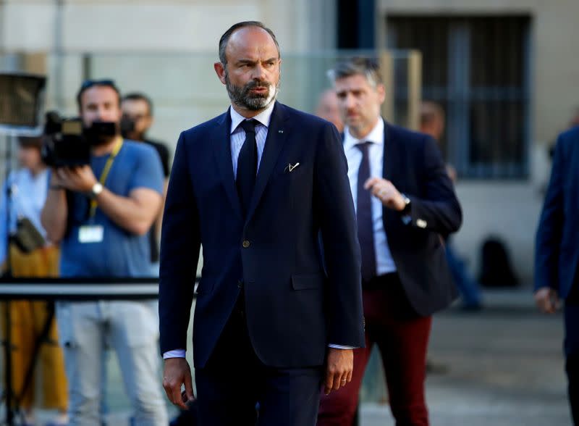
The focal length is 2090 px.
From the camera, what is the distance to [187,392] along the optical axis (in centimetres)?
710

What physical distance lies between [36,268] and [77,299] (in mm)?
3266

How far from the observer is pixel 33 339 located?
13.3 m

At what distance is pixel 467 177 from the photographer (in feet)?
91.6

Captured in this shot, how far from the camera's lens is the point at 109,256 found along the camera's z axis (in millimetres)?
10181

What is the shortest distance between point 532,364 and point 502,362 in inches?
11.7

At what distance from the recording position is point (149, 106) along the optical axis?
42.1 feet

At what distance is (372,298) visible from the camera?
30.5 feet

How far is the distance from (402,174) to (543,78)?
18.0m

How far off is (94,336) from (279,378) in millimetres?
3457

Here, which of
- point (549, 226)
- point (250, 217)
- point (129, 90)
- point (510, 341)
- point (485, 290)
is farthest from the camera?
point (485, 290)

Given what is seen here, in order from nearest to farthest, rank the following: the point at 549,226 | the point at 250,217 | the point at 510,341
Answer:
the point at 250,217 < the point at 549,226 < the point at 510,341

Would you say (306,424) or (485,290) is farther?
(485,290)

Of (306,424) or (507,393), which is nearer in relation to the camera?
(306,424)

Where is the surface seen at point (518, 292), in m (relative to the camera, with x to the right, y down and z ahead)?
(2.80, 0.97, 25.53)

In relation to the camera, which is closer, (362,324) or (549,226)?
(362,324)

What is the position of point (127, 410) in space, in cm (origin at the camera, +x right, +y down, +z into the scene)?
(-103, 125, 1325)

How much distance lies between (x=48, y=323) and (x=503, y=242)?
50.3ft

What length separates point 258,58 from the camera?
676 centimetres

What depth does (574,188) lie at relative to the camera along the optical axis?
376 inches

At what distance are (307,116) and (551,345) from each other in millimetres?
12115

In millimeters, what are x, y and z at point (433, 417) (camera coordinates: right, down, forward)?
(900, 1281, 13066)

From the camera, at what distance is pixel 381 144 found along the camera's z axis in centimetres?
960
